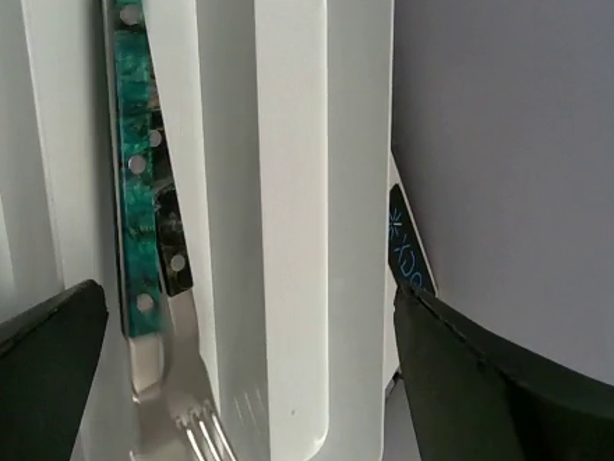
Question: What distance is pixel (357, 245) from the camera at? Answer in cm. Answer in JSON.
Answer: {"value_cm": 27.6}

Question: Guess how far pixel (533, 211) is from the lens. Answer in cm. Answer in JSON.
Answer: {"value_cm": 31.1}

Question: what's the real distance pixel (159, 127) to pixel (69, 359)
Answer in cm. Answer in JSON.
Answer: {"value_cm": 9.3}

Question: From the camera, how far is pixel (77, 204)? Answer in cm. Answer in JSON.
Answer: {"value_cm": 17.4}

Question: Let me check the distance from pixel (77, 204) to pixel (221, 224). Answer in cm. Answer in JSON.
Answer: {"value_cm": 5.9}

Question: Estimate the distance between the camera and pixel (159, 127). Answer in cm. Answer in JSON.
Answer: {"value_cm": 18.6}

Question: What's the depth to pixel (221, 224)? Answer in cm. Answer in JSON.
Answer: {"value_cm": 21.7}

